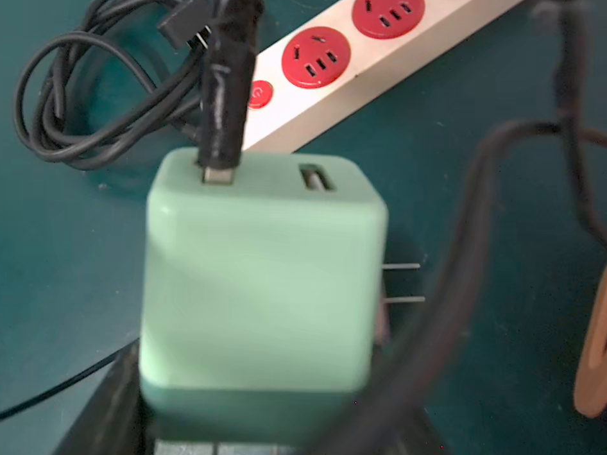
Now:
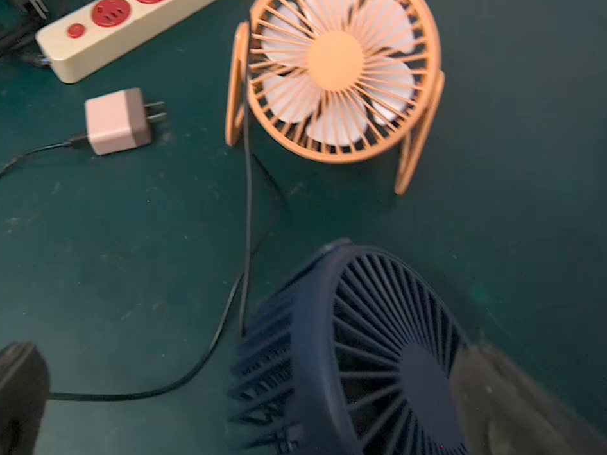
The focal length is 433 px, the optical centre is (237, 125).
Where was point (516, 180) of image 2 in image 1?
out of view
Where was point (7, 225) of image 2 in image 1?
hidden
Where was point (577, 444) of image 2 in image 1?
on the gripper
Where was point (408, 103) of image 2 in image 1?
out of view
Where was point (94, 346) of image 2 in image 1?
out of view
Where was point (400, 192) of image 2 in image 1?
out of view
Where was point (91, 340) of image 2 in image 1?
out of view
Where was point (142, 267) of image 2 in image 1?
out of view
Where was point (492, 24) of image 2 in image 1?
out of view
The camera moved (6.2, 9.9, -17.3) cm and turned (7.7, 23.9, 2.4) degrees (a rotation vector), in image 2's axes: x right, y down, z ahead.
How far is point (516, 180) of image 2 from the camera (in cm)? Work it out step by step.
Same point in image 1: out of view, so can't triangulate
Depth by eye: about 35.0 cm
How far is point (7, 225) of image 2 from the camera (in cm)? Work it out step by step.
Same point in image 1: hidden, so can't triangulate
Depth by eye: about 32.2 cm
